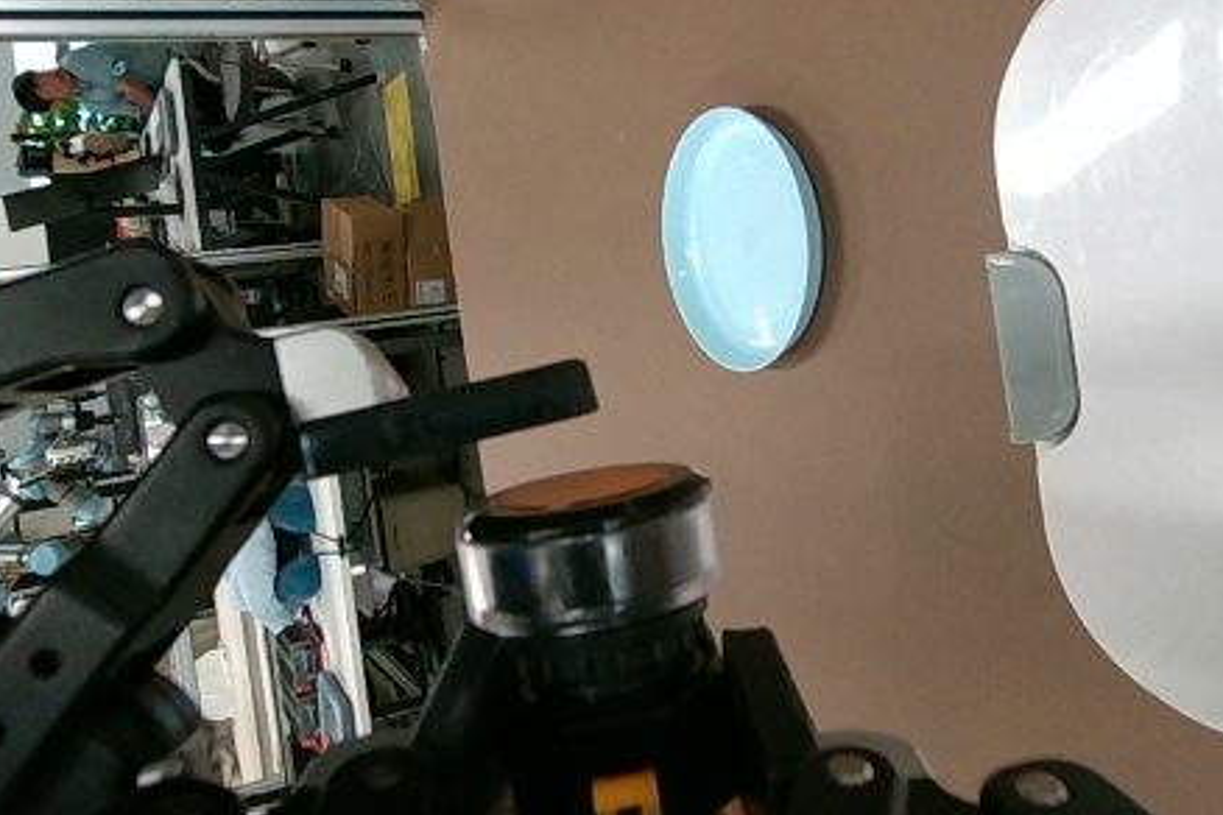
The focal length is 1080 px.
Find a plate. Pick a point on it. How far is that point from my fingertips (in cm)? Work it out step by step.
Where the fingertips would meet: at (623, 679), depth ≈ 16.4 cm
Plate: at (738, 199), depth ≈ 77.0 cm
Forward = object depth - fingertip depth = 77.0 - 16.4 = 60.6 cm
Right of the fingertips ≈ 4.2 cm
Down from the fingertips ≈ -12.1 cm
Total distance = √(forward² + right² + down²) = √(60.6² + 4.2² + (-12.1)²) = 61.9 cm
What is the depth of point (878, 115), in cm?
64.7
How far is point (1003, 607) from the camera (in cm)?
60.3
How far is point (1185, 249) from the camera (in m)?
0.31
